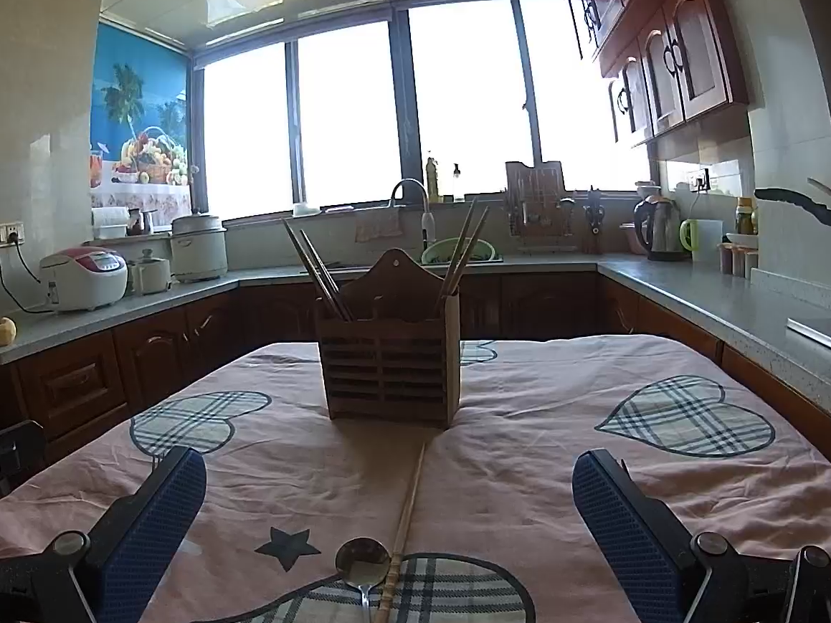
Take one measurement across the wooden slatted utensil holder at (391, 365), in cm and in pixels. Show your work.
Physical size: about 18.0 cm
Opposite edges: (388, 251), (388, 419)
Apparent size = 419 - 251 = 168 px
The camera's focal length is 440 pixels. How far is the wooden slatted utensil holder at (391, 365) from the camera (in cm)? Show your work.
Depth = focal length * physical size / apparent size = 440 * 18.0 / 168 = 47.1 cm
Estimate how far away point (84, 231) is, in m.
1.45
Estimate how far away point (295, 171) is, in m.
2.19
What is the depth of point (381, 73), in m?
2.00
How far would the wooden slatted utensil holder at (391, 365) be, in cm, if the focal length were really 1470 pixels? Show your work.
Depth = focal length * physical size / apparent size = 1470 * 18.0 / 168 = 157.5 cm
